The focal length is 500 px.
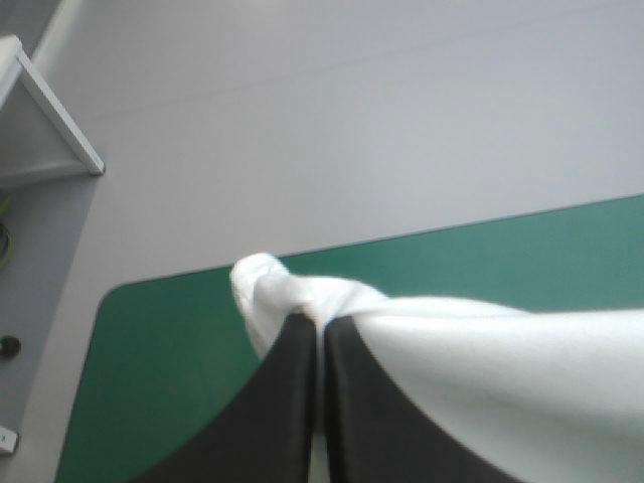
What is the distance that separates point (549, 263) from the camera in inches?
22.16

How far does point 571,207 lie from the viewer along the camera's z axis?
604mm

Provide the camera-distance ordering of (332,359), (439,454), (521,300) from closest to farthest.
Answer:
(439,454)
(332,359)
(521,300)

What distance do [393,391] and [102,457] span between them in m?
0.558

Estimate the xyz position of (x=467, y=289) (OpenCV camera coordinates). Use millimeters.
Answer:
(169, 82, 564)

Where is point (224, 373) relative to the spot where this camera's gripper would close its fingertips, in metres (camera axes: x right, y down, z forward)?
(-0.106, 0.145, 0.441)

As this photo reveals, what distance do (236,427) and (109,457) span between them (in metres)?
0.550

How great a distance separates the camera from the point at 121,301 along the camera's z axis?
0.661 m

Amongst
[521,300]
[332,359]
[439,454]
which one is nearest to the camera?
[439,454]

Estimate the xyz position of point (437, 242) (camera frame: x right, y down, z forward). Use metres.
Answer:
(0.147, 0.031, 0.614)

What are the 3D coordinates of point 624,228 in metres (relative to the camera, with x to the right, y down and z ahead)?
(0.348, 0.014, 0.571)

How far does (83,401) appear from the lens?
0.580m

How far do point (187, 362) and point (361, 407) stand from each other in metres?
0.546

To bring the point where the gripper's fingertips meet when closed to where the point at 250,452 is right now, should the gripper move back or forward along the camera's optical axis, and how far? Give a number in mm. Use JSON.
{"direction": "back", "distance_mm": 55}

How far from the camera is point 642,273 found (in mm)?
533

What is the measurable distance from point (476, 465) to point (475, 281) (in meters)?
0.533

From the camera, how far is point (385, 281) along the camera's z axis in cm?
59.2

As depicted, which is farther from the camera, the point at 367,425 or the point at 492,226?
the point at 492,226

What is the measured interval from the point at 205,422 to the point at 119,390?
0.397ft

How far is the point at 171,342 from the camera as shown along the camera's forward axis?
603mm

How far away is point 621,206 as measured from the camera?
59.1 cm

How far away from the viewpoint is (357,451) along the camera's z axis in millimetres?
65

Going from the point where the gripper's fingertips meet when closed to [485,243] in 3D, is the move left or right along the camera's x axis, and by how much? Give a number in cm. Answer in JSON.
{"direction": "right", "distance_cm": 19.9}

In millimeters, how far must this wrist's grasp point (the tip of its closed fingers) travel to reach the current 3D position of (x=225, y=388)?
468

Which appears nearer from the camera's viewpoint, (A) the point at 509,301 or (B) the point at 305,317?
(B) the point at 305,317

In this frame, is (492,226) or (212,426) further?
(492,226)

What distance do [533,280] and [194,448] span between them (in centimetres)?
55.2
